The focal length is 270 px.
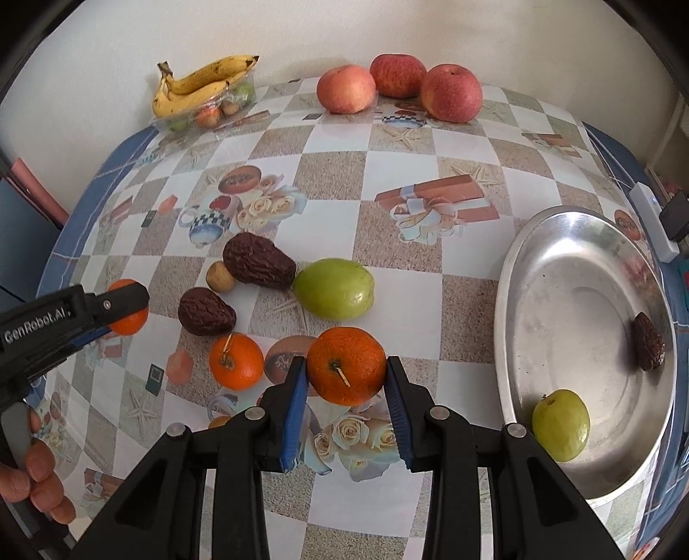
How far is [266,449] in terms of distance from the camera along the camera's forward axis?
0.066m

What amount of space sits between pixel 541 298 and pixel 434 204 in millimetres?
114

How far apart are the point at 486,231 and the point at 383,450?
17.7 cm

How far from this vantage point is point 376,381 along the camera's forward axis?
0.108 metres

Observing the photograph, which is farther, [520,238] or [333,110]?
[333,110]

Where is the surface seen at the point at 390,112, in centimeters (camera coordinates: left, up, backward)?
(-5.9, 22.9, -26.8)

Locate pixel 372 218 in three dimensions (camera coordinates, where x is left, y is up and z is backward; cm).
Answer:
(-2.3, 6.2, -20.4)

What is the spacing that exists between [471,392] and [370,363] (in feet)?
0.284

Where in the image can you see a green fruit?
(559,424)

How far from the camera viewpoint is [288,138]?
0.847 feet

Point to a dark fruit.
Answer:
(648, 341)

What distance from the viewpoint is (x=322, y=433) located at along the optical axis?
0.490 ft

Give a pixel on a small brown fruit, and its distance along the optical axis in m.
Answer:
(219, 276), 0.178 m

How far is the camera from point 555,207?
150mm

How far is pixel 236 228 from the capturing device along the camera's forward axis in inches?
8.78

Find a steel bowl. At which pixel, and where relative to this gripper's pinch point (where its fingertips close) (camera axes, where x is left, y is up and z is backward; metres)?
(559, 241), offset (-0.177, 0.082, -0.032)

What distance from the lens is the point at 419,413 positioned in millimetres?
80

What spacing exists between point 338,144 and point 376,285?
160 mm

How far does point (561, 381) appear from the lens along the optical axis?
135 millimetres

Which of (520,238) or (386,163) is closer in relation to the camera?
(520,238)

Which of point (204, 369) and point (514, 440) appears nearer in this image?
point (514, 440)
